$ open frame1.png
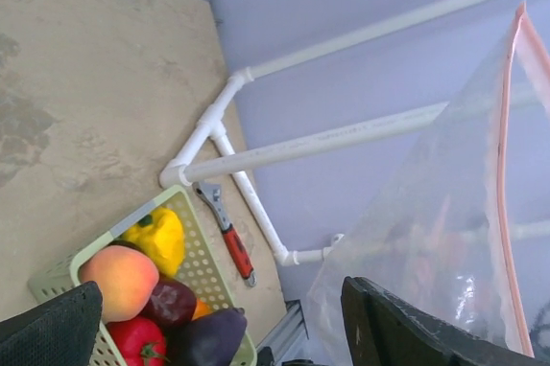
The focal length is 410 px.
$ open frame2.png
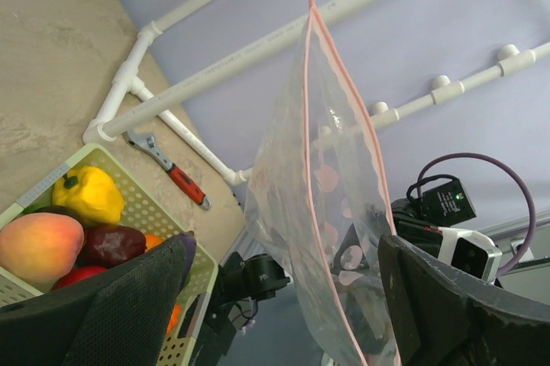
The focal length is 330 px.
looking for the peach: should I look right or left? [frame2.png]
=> left
